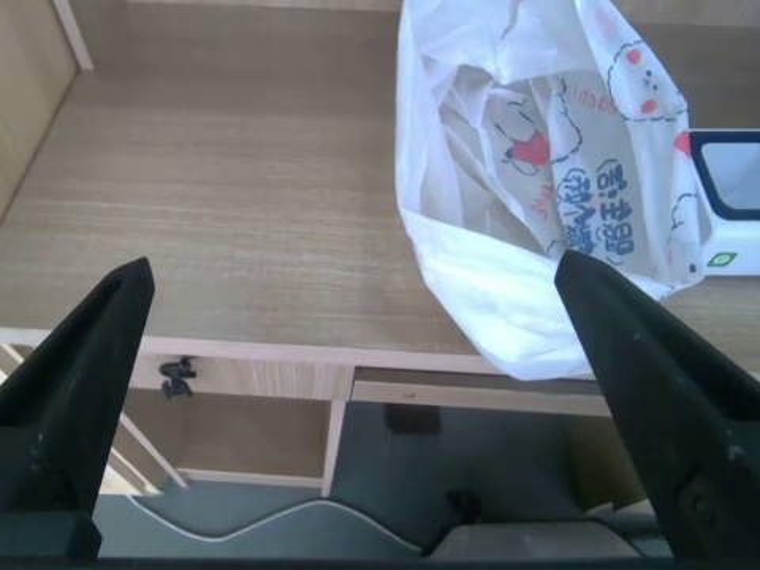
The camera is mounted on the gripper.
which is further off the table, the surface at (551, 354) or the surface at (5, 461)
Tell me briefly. The surface at (5, 461) is higher.
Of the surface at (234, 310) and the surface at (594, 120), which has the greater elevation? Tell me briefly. The surface at (594, 120) is higher.
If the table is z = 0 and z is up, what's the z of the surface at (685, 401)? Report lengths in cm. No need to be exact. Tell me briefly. It's 28 cm up.
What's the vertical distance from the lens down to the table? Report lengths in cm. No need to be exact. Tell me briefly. It's 35 cm up.
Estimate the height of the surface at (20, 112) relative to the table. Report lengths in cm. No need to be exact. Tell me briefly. It's 4 cm up.
